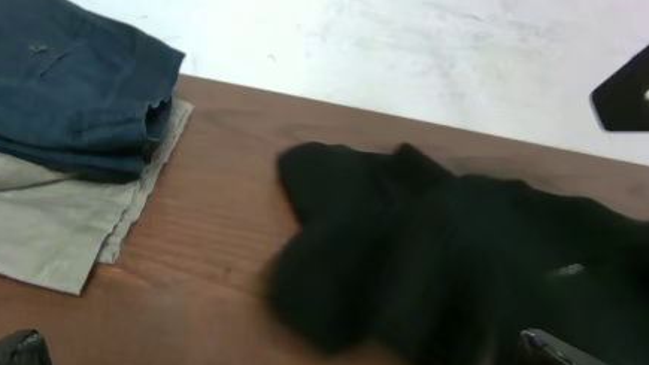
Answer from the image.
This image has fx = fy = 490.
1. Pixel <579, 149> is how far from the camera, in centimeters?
69.2cm
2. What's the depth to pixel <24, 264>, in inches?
10.5in
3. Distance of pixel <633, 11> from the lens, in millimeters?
592mm
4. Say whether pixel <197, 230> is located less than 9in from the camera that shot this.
No
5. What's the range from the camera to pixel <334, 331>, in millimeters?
311mm
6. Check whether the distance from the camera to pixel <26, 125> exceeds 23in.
No
